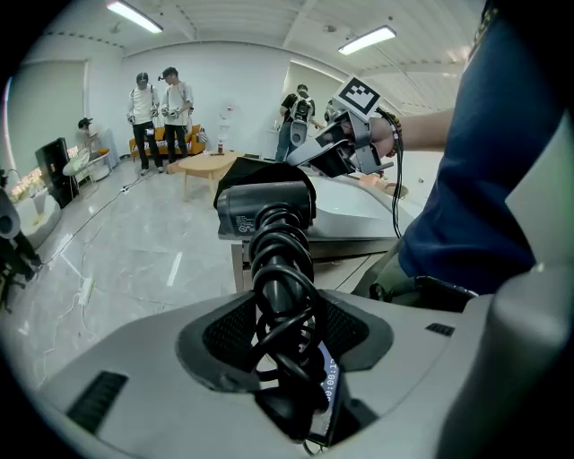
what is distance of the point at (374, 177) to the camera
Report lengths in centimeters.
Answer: It's roughly 327.4 centimeters from the lens.
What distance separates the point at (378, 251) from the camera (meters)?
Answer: Its depth is about 0.362 meters.
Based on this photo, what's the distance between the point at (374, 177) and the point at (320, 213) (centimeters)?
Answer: Straight line: 405.9 centimeters.
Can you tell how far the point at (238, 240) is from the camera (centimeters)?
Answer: Its depth is about 20.9 centimeters.
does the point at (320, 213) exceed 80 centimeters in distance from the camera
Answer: no
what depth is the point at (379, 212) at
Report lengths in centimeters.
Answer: About 50.3 centimeters from the camera.
